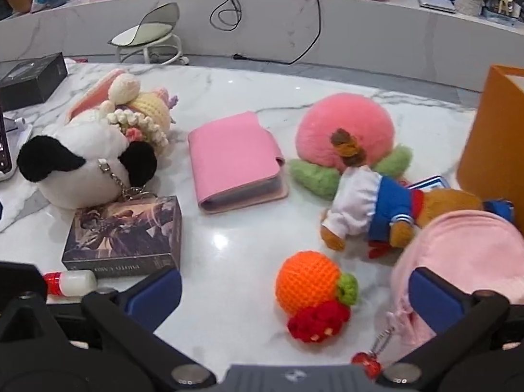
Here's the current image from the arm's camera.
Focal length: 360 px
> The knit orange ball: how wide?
about 0.039 meters
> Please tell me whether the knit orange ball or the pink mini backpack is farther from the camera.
the knit orange ball
